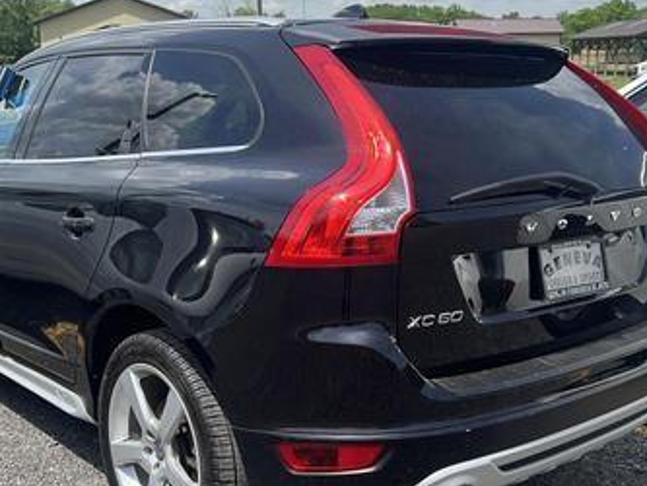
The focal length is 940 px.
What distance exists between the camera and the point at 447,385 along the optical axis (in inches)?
104

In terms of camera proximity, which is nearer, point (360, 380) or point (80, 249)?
point (360, 380)

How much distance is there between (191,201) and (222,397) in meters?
0.60

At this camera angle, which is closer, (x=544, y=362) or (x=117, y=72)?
(x=544, y=362)

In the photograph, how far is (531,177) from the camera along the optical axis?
2.86 m

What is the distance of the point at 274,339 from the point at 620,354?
121 centimetres

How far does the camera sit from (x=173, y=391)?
2.91 meters

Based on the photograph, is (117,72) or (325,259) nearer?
(325,259)

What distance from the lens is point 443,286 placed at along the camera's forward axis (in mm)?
2631

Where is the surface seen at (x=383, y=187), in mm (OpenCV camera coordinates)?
(161, -148, 2536)

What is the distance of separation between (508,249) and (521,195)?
0.18m

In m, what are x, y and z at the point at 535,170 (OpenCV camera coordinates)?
(0.64, -0.22, 2.90)

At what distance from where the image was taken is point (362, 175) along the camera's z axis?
8.37ft

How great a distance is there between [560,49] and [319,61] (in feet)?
3.26

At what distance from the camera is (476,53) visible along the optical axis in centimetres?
310

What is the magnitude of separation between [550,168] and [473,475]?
980mm

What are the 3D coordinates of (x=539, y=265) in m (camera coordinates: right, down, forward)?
(0.65, 0.07, 2.86)

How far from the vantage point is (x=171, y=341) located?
2.86 m

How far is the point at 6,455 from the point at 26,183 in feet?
3.94

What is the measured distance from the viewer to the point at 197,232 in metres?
2.78

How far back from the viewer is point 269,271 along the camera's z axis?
2550mm
